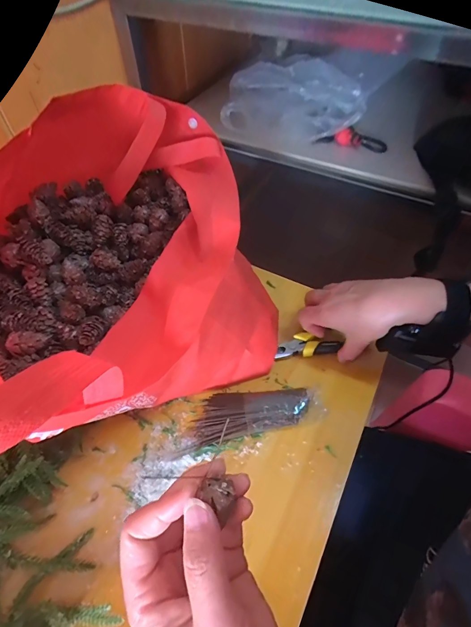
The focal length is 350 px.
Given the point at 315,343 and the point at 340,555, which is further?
the point at 315,343

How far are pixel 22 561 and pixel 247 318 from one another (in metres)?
0.288

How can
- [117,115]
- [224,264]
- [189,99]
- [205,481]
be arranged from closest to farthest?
[205,481] → [224,264] → [117,115] → [189,99]

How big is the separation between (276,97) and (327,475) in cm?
60.2

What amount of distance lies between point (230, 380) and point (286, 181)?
0.435 metres

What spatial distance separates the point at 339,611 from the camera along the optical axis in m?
0.323

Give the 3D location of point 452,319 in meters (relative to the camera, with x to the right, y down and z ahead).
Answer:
(0.201, 0.005, 0.322)

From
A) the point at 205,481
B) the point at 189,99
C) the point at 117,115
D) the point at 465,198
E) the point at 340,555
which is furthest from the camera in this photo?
the point at 189,99

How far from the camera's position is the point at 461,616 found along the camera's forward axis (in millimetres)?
182

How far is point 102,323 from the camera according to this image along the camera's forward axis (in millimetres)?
352

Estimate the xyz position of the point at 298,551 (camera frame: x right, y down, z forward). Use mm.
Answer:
(56, 214, 312)

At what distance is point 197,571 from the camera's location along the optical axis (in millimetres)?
155

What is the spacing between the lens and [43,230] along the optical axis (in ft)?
1.303

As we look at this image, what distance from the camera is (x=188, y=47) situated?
0.741 metres

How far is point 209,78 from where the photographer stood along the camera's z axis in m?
0.792

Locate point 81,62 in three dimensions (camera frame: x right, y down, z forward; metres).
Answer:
(-0.275, -0.450, 0.621)

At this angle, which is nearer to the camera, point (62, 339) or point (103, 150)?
point (62, 339)

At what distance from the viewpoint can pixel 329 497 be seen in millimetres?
337

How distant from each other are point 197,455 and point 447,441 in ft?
1.034

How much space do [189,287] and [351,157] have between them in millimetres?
507

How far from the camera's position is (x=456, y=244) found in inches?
22.88

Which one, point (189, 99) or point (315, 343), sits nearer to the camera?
point (315, 343)

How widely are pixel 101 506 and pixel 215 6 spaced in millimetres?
640
